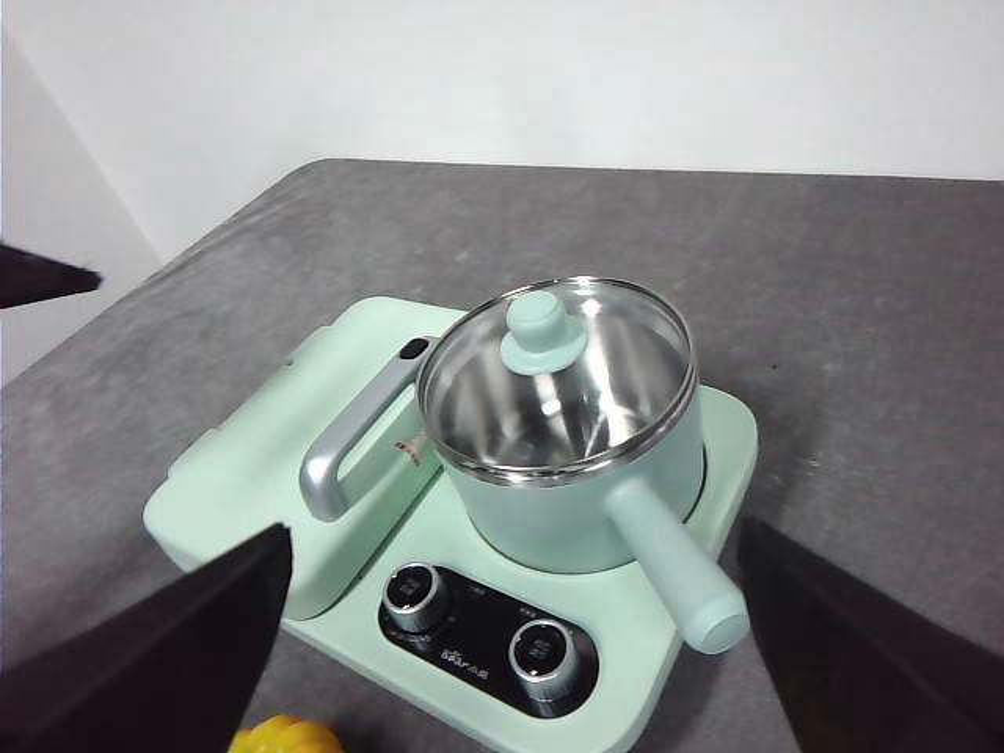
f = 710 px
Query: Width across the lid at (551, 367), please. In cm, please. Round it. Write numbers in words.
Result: ten centimetres
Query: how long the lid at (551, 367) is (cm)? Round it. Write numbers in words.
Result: fifteen centimetres
